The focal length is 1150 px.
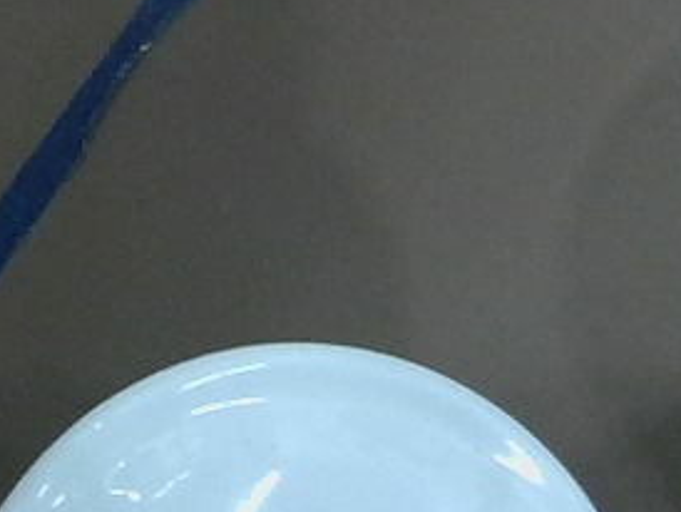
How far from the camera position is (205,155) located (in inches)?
10.04

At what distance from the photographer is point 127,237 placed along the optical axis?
25.3 cm

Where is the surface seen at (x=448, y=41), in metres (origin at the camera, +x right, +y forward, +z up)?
(0.025, 0.262, 0.049)

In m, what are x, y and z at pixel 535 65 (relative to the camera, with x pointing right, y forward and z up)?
(0.044, 0.264, 0.043)

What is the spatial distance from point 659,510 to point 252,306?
0.329 ft

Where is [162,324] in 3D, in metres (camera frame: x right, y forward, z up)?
(-0.039, 0.254, -0.015)

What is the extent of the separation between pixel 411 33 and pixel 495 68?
21 mm

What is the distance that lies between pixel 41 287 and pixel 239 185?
1.94 inches

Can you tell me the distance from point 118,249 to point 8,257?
0.95 inches

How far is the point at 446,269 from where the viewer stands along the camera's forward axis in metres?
0.262

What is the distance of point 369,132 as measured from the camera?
0.852 feet

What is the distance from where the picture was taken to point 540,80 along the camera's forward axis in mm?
264

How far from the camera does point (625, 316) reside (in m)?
0.267

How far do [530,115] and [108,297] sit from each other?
10.3cm

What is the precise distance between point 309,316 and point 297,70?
5.5cm

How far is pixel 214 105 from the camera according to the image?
10.05 inches

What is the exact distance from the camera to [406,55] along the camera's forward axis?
0.261m

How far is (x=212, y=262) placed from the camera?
255mm
